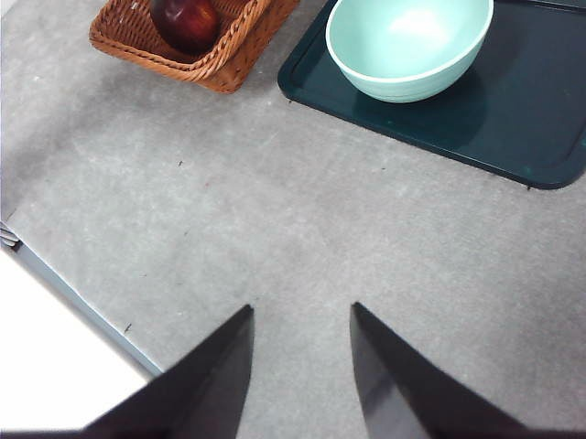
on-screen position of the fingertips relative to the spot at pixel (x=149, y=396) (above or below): Above.
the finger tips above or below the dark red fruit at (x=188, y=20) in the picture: Below.
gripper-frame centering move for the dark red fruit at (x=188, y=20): 4.3 inches to the left; 4.2 inches up.
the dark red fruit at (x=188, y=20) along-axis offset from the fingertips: 13.7 inches.
